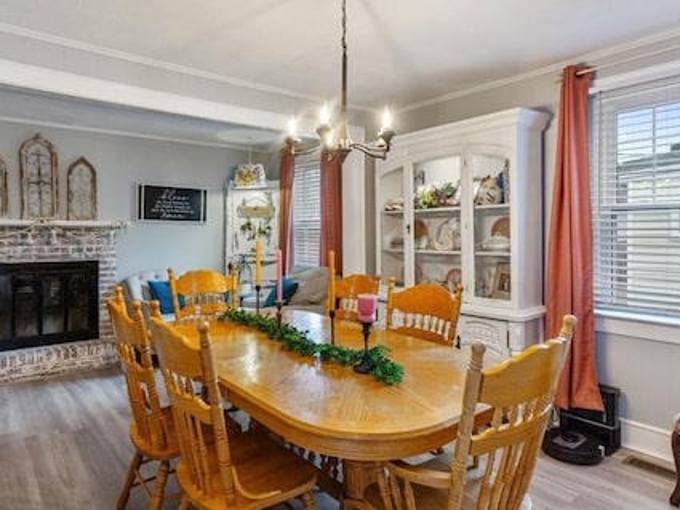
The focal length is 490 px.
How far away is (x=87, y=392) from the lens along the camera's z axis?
4102 millimetres

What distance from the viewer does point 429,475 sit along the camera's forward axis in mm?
1380

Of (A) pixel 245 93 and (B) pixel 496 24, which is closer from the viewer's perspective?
(B) pixel 496 24

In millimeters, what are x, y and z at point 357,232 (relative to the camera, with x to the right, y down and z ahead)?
(152, -204, 4435)

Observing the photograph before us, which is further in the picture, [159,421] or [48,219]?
[48,219]

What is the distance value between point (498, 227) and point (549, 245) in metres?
0.34

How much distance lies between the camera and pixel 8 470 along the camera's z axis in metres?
2.72

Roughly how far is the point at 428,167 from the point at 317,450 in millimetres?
2780

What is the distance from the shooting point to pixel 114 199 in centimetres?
530

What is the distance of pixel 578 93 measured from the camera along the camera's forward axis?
316 centimetres

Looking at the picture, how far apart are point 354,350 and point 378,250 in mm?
2226

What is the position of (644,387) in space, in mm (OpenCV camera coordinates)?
(1816, 791, 3076)

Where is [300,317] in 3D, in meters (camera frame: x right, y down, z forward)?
(-0.26, 0.39, 3.11)

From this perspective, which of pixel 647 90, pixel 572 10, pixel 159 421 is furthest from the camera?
pixel 647 90

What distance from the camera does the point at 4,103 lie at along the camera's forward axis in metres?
3.97

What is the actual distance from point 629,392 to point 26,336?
501 centimetres

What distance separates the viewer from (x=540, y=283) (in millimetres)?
3450

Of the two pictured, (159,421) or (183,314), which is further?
(183,314)

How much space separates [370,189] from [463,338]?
163cm

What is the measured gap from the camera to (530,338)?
341 centimetres

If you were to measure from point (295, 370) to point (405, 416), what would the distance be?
0.57 meters

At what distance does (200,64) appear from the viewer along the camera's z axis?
3219 millimetres

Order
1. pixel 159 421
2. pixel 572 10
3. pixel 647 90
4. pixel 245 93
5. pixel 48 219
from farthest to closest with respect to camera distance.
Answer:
pixel 48 219, pixel 245 93, pixel 647 90, pixel 572 10, pixel 159 421
